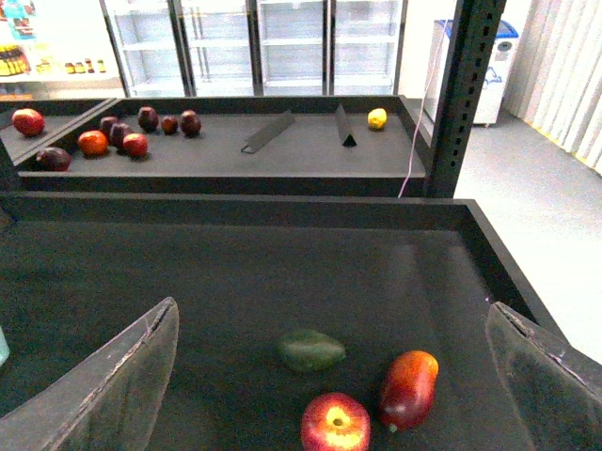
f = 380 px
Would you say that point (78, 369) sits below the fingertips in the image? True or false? True.
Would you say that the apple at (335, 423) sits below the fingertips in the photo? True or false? True.
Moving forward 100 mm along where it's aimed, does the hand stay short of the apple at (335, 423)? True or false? True
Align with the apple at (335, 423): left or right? Right, judging by the image.
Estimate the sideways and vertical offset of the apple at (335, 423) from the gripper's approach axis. Go 30 mm right and 329 mm down.
